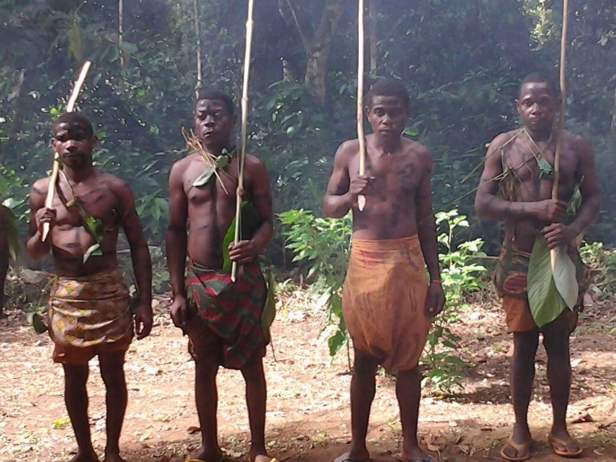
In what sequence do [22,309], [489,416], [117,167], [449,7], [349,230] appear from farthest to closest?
[449,7]
[117,167]
[22,309]
[349,230]
[489,416]

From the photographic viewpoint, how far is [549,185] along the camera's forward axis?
3.87 meters

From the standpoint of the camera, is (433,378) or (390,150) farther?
(433,378)

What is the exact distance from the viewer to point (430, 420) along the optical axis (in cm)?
471

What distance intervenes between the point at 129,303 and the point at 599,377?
3255 mm

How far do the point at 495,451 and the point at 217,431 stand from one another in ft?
4.43

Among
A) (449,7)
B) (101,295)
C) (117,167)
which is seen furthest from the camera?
(449,7)

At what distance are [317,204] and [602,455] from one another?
450 centimetres

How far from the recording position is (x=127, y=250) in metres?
8.82

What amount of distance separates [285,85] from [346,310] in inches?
235

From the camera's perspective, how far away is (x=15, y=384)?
5875mm

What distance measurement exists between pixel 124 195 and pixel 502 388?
2.79 m

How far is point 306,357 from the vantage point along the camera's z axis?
21.1ft

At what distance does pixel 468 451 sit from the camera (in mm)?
4104

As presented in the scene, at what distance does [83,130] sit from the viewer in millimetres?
3831

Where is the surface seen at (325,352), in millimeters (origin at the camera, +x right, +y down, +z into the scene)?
(131, 902, 6532)

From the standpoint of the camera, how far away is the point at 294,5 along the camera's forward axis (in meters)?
10.6

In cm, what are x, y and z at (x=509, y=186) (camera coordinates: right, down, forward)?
(90, -20, 396)

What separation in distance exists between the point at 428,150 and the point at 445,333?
1.71 metres

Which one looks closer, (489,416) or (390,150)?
(390,150)

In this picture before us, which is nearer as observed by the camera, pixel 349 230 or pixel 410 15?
pixel 349 230

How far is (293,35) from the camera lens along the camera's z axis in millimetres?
11750

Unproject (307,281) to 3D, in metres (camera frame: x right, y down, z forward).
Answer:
(0.00, 0.46, 8.11)
